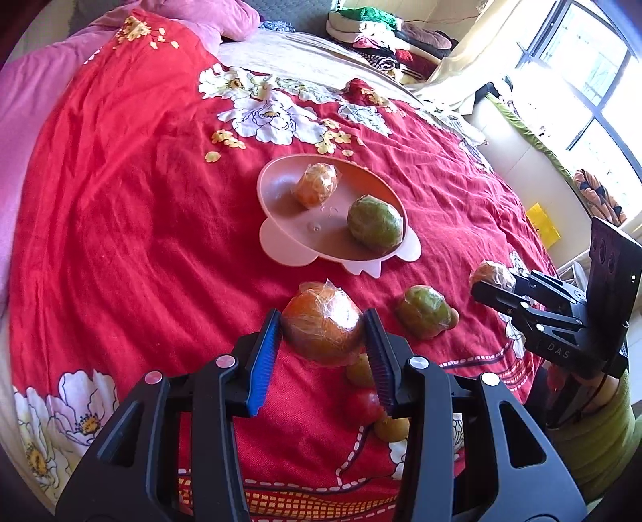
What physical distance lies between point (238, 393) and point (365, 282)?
0.535ft

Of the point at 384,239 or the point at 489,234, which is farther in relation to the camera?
the point at 489,234

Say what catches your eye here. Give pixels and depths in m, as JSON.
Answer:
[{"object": "wrapped green fruit", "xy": [423, 311], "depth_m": 0.187}, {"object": "plastic-wrapped orange", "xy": [323, 327], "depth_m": 0.103}, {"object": "red floral bedspread", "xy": [120, 225], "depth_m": 0.162}, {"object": "pink bowl", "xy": [277, 189], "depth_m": 0.224}]

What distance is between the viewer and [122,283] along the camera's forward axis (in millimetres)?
135

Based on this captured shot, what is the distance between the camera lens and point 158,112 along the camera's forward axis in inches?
9.01

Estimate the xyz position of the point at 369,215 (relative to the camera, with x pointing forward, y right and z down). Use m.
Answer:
(0.215, 0.043, -0.037)

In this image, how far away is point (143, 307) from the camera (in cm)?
13.3

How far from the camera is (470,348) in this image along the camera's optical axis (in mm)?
209

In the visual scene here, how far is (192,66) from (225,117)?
135mm

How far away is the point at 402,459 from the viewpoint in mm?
134

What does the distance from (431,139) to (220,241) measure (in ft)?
1.618

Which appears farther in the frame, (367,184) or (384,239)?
(367,184)

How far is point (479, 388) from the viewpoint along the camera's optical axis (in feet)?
0.199

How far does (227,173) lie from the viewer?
0.724 ft

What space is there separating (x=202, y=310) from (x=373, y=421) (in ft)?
0.469

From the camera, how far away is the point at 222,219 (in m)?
0.193

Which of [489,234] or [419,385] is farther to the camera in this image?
[489,234]

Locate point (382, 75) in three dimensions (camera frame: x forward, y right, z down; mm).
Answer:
(774, 246, -725)
